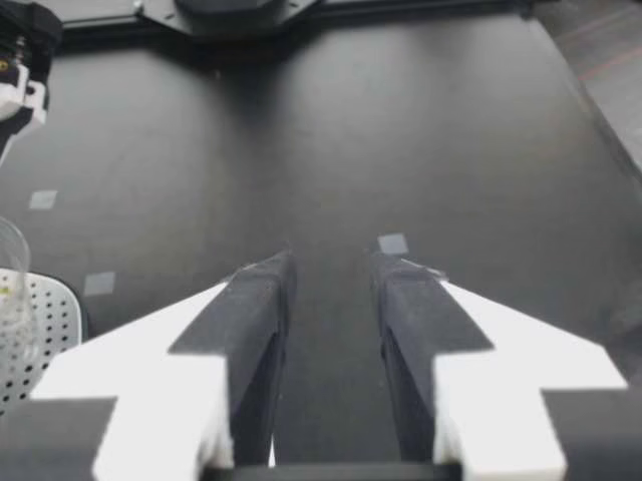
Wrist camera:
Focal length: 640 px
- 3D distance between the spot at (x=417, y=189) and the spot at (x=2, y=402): 31.4 cm
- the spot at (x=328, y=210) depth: 48.5 cm
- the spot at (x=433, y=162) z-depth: 51.8 cm
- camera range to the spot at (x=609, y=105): 160.0 cm
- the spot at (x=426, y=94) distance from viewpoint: 57.6 cm
